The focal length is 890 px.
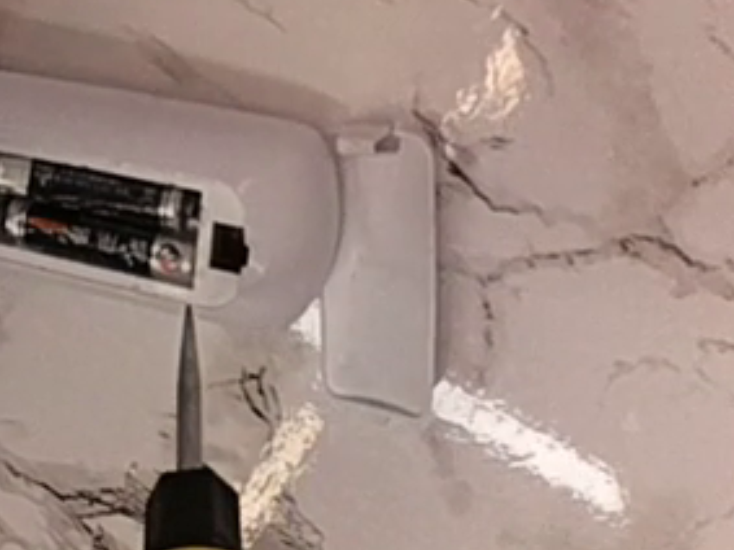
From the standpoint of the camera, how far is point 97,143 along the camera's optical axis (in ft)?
0.548

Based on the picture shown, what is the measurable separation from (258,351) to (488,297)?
53mm

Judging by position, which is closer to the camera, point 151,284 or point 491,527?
point 151,284

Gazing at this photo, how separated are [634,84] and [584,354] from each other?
0.181 ft

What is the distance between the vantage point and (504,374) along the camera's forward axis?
0.188 meters

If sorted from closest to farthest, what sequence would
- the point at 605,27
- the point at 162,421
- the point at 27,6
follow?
1. the point at 605,27
2. the point at 27,6
3. the point at 162,421

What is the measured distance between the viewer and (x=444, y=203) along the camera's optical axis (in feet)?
0.589

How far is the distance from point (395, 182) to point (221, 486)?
0.261 ft

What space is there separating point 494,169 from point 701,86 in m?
0.044

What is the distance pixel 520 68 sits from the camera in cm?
16.9

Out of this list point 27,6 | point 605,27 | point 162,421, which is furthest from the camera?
point 162,421

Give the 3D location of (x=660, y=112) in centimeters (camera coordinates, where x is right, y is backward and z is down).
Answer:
(5.7, -16.6, -3.1)

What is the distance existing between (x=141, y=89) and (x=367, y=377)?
79 mm

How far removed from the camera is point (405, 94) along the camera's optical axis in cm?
17.5

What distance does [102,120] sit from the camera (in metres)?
0.169

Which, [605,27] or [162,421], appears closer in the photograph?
[605,27]

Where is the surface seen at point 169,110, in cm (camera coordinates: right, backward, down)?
(-3.8, -17.2, -3.3)

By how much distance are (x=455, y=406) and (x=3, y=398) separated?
0.384 feet

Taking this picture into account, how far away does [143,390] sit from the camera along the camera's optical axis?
208 mm

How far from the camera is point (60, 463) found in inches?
8.71

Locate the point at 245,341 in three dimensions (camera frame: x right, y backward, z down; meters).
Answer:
(-0.027, -0.199, 0.015)

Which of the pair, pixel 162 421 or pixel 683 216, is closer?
pixel 683 216

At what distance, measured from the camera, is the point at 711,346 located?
17.6 cm
